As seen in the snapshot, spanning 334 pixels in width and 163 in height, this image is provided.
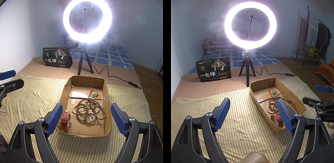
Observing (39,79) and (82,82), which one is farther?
(39,79)

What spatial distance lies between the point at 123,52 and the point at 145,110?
1.000 m

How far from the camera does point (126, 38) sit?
121.2 cm

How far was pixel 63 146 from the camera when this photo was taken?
187 millimetres

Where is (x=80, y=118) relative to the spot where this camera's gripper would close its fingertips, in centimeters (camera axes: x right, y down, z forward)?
(-1.6, 9.9, 13.9)

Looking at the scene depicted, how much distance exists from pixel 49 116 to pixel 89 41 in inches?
14.22

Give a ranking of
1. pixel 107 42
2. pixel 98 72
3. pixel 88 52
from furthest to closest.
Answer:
1. pixel 107 42
2. pixel 88 52
3. pixel 98 72

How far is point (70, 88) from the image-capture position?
1.226 feet

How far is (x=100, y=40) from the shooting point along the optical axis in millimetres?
1005

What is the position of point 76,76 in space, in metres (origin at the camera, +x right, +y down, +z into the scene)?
(-0.022, -0.022, 0.370)

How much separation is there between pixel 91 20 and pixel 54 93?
0.389 m

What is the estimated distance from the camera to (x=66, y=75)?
0.483 m

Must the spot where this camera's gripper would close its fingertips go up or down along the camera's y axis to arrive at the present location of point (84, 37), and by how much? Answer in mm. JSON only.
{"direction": "up", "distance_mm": 259}

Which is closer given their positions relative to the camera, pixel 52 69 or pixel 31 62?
pixel 52 69

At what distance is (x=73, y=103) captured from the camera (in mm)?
321

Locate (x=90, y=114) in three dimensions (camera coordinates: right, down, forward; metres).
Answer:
(0.033, 0.125, 0.276)

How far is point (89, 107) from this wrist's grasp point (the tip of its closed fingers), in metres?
0.195

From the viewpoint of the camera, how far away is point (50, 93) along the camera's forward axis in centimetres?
36.7

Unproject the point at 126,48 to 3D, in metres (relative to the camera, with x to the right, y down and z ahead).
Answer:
(0.943, -0.714, 1.343)

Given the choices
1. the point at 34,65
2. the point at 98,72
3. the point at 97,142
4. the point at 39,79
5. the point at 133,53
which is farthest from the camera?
the point at 133,53

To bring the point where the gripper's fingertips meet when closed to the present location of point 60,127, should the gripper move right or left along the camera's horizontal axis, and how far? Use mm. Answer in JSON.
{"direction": "left", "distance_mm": 84}

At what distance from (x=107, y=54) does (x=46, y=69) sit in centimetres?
66.9

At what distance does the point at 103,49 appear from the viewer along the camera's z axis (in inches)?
39.27

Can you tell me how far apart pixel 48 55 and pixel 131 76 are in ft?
2.165

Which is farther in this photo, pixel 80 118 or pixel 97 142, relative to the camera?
pixel 80 118

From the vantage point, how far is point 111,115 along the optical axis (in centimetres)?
21.6

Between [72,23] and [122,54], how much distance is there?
2.898ft
